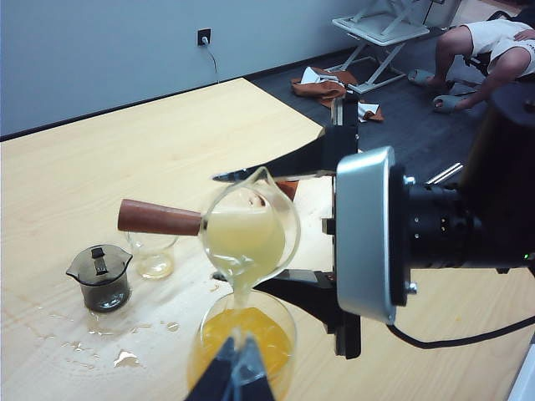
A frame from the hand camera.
(1) From what you can see, is the reddish-brown handle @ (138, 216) narrow enough to fit between fingers opened to 30 mm? Return a boolean.
Solution: True
(2) Suppose the cup doesn't move. Would the reddish-brown handle have to travel farther from the camera or closer to the camera to reach it?
Solution: Farther
